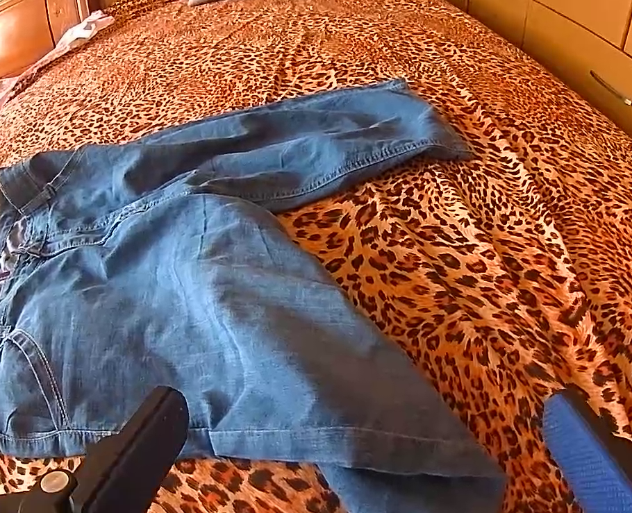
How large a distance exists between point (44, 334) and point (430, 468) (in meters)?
0.313

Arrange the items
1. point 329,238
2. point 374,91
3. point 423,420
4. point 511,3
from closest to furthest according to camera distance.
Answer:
point 423,420 → point 329,238 → point 374,91 → point 511,3

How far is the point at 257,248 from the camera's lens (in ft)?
1.038

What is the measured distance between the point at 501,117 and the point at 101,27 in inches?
49.46

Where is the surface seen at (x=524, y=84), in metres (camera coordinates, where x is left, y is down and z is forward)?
(-0.334, -0.284, 0.591)

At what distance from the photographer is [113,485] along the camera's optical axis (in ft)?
0.242

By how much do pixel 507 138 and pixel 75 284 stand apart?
0.513 meters

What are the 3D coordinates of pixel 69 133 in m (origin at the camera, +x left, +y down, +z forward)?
(0.423, -0.206, 0.612)

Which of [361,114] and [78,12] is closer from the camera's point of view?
[361,114]

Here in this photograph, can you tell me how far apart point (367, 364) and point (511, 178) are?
29.3 centimetres

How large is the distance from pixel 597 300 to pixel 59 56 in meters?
1.371

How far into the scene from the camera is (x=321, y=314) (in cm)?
28.0

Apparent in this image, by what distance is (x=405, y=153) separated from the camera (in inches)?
16.85

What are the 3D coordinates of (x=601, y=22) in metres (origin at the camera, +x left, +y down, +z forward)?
(-0.649, -0.555, 0.712)

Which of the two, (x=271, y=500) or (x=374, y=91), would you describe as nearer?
(x=271, y=500)

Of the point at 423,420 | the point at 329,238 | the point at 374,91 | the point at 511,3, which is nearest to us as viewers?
the point at 423,420

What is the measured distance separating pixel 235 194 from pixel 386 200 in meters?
0.152

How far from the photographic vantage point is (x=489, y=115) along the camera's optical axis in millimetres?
524

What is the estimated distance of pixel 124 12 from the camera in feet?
4.163

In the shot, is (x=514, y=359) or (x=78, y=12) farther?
(x=78, y=12)

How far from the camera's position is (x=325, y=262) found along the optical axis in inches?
14.66

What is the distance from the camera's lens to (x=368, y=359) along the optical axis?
0.261 metres

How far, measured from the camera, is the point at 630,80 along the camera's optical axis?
66.8cm
